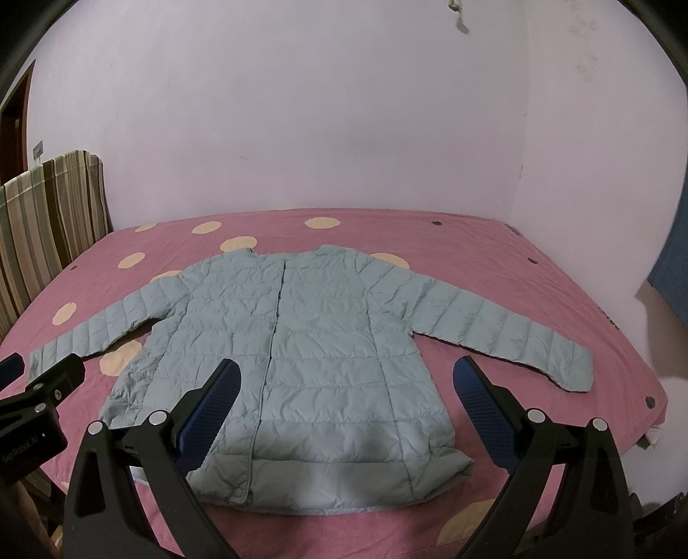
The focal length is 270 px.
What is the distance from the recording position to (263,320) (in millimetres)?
403

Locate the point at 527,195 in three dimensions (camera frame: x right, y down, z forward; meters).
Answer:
(0.773, -0.407, 0.881)

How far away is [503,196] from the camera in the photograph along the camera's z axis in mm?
945

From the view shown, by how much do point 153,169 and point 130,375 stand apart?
96.0 cm

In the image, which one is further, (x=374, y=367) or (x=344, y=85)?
(x=344, y=85)

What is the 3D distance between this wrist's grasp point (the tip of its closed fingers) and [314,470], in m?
0.169

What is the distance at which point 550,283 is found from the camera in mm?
593

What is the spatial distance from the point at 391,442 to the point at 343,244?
536mm

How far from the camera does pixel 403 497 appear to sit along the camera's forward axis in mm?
193

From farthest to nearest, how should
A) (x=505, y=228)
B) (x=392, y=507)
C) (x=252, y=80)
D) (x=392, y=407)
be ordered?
(x=505, y=228) > (x=252, y=80) > (x=392, y=407) > (x=392, y=507)

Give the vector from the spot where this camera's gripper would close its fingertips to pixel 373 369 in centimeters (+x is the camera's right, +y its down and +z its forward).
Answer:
(3.3, 7.0, 21.4)

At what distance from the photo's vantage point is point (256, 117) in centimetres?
74.3

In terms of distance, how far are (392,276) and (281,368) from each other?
28.8cm

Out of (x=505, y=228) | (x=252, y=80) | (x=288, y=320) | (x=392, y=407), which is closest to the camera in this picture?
(x=392, y=407)

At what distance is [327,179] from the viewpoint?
89.1cm

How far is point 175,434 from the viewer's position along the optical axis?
6.1cm

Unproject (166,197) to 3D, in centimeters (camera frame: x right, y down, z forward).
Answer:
(-76.3, -39.2, 86.3)

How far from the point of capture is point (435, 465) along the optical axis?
216 millimetres

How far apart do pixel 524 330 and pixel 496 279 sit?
0.743 feet

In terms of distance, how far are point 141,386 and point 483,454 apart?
17.70 inches

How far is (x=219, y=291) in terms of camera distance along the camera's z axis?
44.8 centimetres

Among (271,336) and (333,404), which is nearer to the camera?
(333,404)

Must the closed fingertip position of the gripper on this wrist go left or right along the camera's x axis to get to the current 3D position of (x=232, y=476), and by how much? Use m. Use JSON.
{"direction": "left", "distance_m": 0.111}

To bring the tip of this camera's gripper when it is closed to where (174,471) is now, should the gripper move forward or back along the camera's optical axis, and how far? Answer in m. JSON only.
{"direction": "back", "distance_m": 0.084}

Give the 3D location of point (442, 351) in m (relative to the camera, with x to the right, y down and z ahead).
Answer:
(0.152, 0.097, 0.396)

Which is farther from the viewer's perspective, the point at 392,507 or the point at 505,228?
the point at 505,228

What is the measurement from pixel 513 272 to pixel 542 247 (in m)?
0.397
